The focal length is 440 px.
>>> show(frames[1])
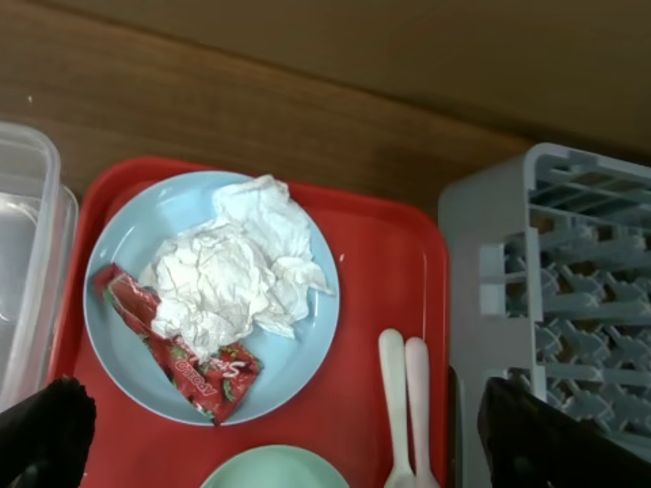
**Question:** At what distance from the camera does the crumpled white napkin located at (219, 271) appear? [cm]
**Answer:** 33

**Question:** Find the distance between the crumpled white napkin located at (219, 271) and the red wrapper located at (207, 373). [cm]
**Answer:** 8

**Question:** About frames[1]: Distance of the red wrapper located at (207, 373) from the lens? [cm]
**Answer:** 31

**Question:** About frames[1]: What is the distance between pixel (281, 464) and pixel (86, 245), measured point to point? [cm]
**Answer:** 21

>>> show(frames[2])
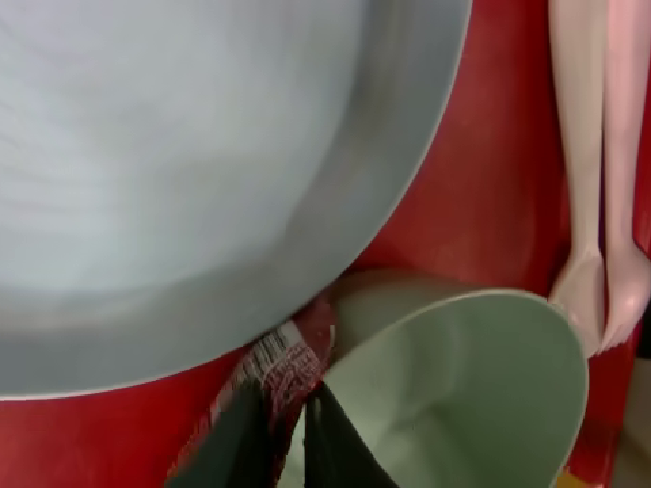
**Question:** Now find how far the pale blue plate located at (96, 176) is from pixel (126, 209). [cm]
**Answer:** 1

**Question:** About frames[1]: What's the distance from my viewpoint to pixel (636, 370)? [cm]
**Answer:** 44

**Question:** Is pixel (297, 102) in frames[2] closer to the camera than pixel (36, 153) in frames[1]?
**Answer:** yes

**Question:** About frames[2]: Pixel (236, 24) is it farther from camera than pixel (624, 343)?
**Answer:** no

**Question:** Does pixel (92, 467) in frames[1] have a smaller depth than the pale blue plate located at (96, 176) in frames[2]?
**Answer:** no

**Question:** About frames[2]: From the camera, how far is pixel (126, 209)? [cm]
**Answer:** 11

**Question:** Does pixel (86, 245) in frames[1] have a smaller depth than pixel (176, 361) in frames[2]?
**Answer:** no

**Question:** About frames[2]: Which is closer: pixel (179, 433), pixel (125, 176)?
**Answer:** pixel (125, 176)

